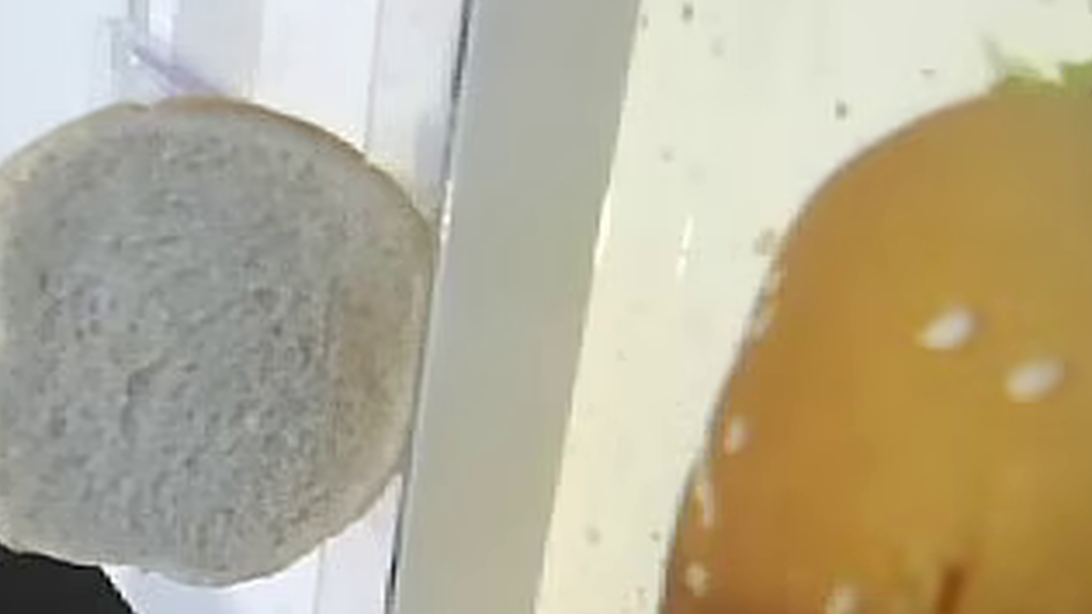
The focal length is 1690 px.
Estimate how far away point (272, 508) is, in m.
0.300
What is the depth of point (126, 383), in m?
0.279
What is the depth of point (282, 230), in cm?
28.0
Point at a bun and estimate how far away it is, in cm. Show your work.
Location: (185, 286)
Opposite edges: (141, 564), (211, 101)
Size in pixels = sqrt((211 - 141)^2 + (564 - 101)^2) = 468 px
Actual size ≈ 8.1 cm
Depth = focal length * actual size / size in pixels = 1690 * 8.1 / 468 = 29.2 cm
